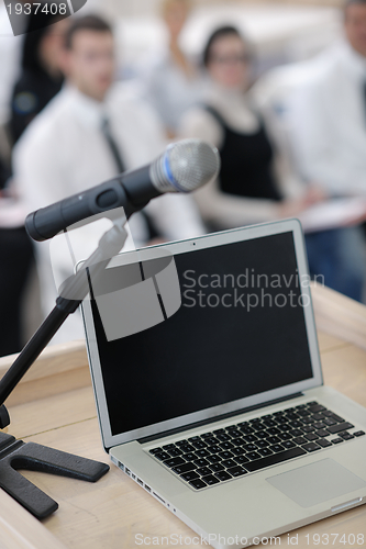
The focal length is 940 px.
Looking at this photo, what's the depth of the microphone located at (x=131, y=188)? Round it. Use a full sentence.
The range from the camera to the microphone located at (x=131, y=188) is 91 cm.
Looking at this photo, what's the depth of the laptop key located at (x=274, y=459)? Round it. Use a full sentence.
The range from the camera to the laptop key located at (x=274, y=459) is 107 cm.
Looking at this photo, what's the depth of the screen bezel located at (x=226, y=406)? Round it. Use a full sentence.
The range from the camera to the screen bezel located at (x=226, y=406) is 116 cm.
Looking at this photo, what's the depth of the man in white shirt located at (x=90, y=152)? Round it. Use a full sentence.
The range from the camera to the man in white shirt located at (x=90, y=152) is 231 cm.
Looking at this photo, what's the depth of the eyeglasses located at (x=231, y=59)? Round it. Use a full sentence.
The range from the camera to the eyeglasses located at (x=231, y=59) is 266 cm.
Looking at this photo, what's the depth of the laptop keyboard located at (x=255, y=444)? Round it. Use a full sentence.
The range from the camera to the laptop keyboard located at (x=255, y=444) is 110 cm.
